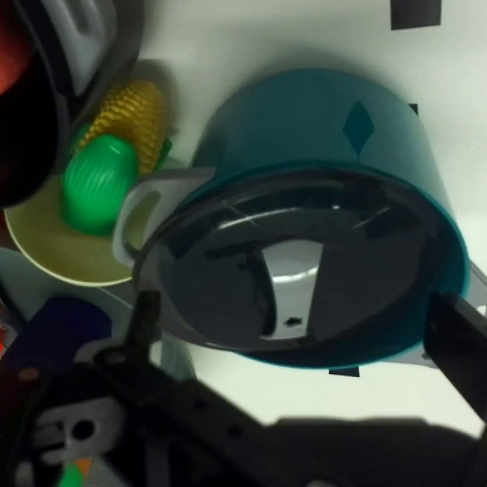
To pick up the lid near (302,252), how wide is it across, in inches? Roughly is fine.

Looks like 4 in.

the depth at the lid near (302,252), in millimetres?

161 mm or so.

